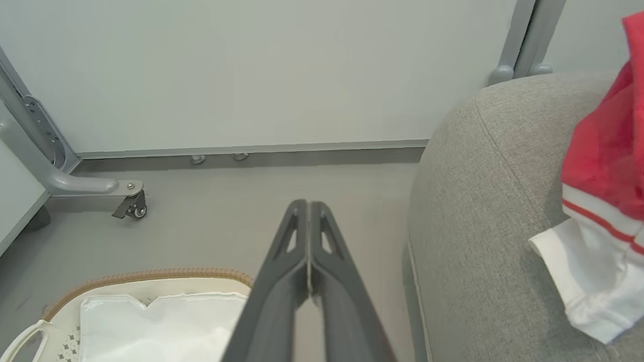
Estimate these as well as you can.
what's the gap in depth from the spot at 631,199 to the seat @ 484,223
Just about 12.3 centimetres.

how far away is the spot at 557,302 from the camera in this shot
About 20.4 centimetres from the camera.

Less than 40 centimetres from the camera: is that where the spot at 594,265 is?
yes

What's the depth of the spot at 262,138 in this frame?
About 72.5 centimetres from the camera.

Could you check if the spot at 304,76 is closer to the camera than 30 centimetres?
no

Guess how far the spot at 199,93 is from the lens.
Looks like 65.2 centimetres.

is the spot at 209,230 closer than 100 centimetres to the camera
yes

